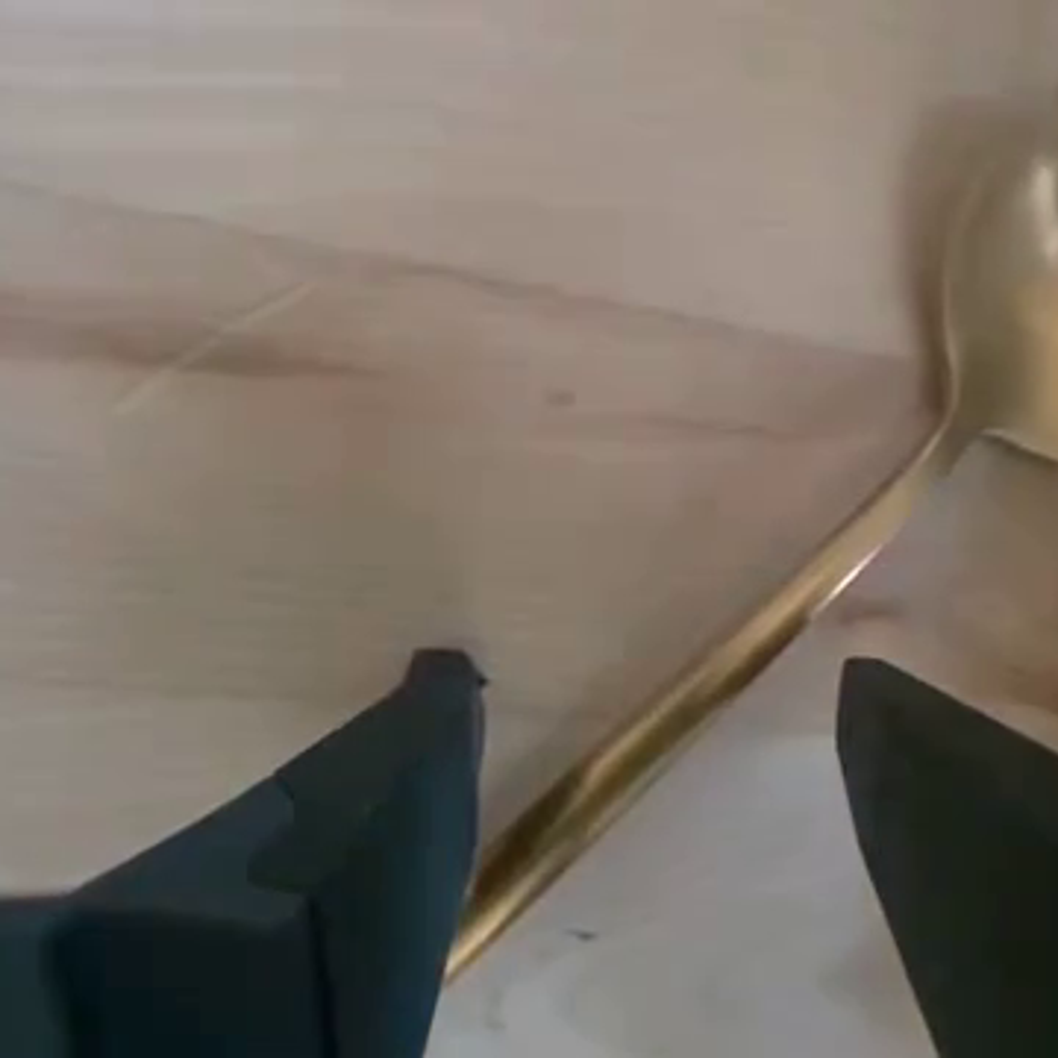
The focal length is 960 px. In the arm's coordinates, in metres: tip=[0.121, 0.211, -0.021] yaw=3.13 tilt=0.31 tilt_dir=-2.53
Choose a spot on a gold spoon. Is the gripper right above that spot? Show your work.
Gold spoon: pixel (1018, 354)
Going straight down, the gripper lands at: (668, 690)
Error right in the image ≈ 0.037 m
Error up in the image ≈ 0.037 m
Image right, in the arm's axes = (cos(yaw), sin(yaw)) = (cos(3.13), sin(3.13)) = (-1.000, 0.012)
Image up, in the arm's axes = (-sin(yaw), cos(yaw)) = (-0.012, -1.000)
Move = error right · image right + error up · image up = 0.037 · (-1.000, 0.012) + 0.037 · (-0.012, -1.000) = (-0.037, -0.037) m
Target = tip + move = (0.121, 0.211) + (-0.037, -0.037) = (0.084, 0.174) m
Length of the move = √((-0.037)² + (-0.037)²) = 0.052 m
Lined up (within 0.02 m)? 0.052 ≥ 0.02, so no
